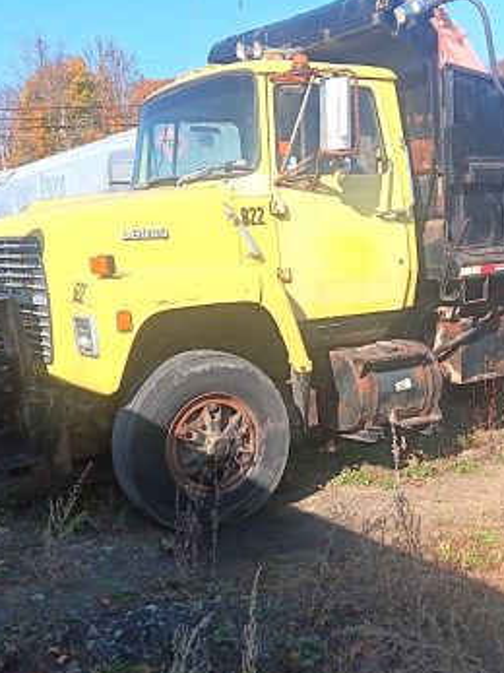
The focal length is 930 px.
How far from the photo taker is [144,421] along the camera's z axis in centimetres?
535

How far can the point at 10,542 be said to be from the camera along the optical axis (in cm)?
554

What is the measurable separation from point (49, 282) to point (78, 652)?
87.4 inches

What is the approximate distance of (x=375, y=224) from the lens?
6.38m

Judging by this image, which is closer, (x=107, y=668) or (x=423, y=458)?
(x=107, y=668)

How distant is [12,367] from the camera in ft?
19.0

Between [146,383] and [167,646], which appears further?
[146,383]

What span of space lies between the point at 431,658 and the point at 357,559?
1247 millimetres

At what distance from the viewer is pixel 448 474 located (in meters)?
6.65

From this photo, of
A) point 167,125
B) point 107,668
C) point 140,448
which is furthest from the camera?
point 167,125

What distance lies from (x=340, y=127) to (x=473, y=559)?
8.73 ft

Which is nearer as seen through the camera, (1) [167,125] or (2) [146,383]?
(2) [146,383]

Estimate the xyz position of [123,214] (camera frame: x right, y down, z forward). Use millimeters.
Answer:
(-730, -689, 5397)

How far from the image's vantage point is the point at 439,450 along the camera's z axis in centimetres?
726

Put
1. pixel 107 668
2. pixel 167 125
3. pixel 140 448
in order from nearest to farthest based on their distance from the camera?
1. pixel 107 668
2. pixel 140 448
3. pixel 167 125

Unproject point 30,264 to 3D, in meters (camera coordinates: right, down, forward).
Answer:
(-1.31, -0.42, 5.60)

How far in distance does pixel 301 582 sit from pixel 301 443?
2.90 meters

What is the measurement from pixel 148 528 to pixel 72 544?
49 cm

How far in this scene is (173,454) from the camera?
18.0 feet

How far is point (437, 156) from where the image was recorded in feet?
21.4

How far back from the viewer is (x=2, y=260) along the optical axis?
600cm

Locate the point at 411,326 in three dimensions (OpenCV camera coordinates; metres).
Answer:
(1.20, -0.07, 6.94)

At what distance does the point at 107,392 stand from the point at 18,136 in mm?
40528
